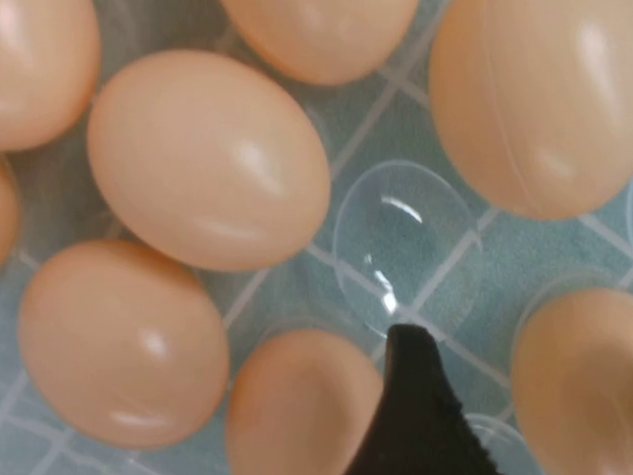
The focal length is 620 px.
please estimate depth for the spot at (534, 244)
Tell me briefly.

16.7 centimeters or so.

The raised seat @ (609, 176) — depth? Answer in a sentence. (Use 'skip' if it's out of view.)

skip

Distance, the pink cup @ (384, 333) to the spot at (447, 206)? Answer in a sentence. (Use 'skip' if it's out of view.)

skip

Can you see an egg? (Y/N)

Y

